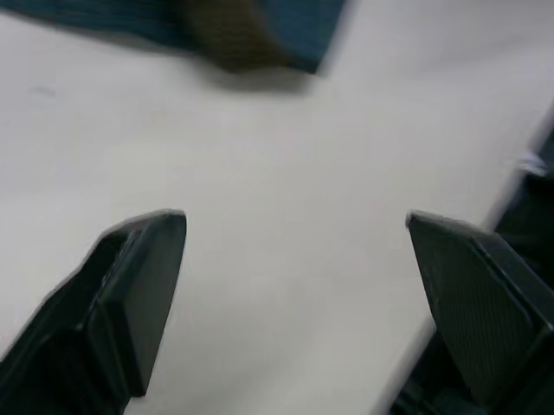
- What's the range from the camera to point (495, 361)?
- Somewhere near 6.4 centimetres.
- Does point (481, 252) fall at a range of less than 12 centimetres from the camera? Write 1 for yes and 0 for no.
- 1
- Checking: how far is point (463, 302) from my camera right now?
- Depth: 7.3 centimetres.
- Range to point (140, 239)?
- Roughly 7.1 centimetres from the viewpoint.
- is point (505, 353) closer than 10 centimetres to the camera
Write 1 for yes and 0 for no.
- 1
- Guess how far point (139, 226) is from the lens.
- Roughly 7.6 centimetres.
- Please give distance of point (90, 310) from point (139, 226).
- Around 2.3 centimetres, point to point.
